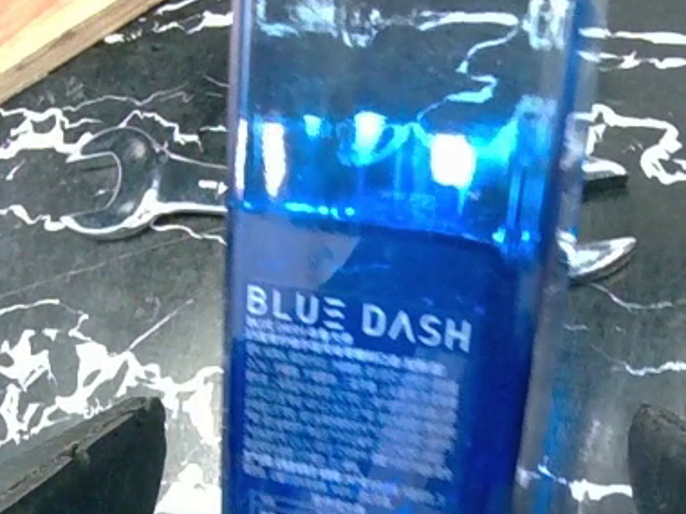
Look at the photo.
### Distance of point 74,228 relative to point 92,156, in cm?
3.3 centimetres.

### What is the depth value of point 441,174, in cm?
11.6 centimetres.

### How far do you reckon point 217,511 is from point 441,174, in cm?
18.6 centimetres.

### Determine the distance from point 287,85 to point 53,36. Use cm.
27.2 centimetres.

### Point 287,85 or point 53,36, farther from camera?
Point 53,36.

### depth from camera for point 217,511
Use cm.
26.3 centimetres.

